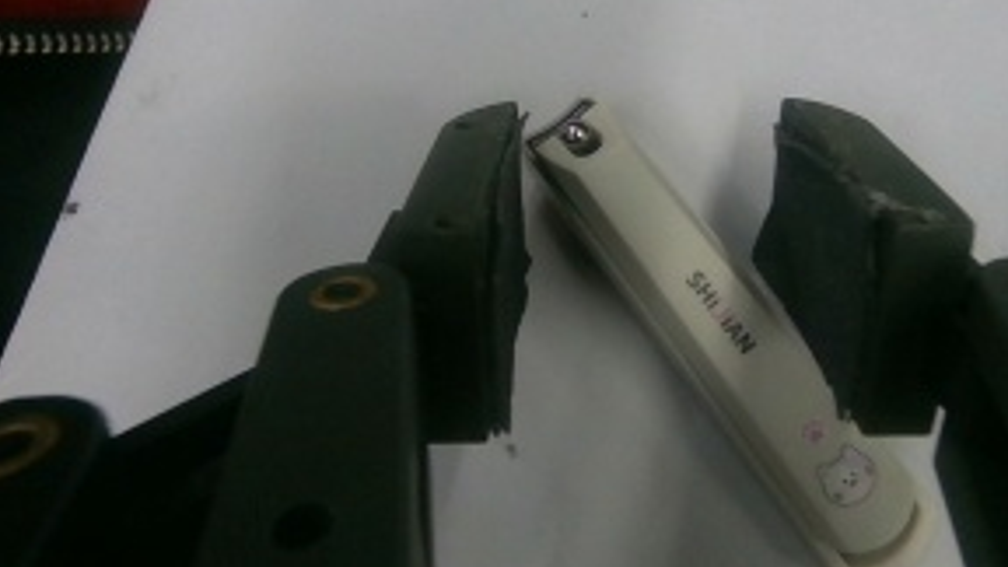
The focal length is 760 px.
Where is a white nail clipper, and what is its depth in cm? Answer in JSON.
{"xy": [827, 470], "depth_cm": 8.8}
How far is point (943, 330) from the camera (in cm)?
7.0
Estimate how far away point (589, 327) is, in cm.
10.3
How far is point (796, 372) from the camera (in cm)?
8.9
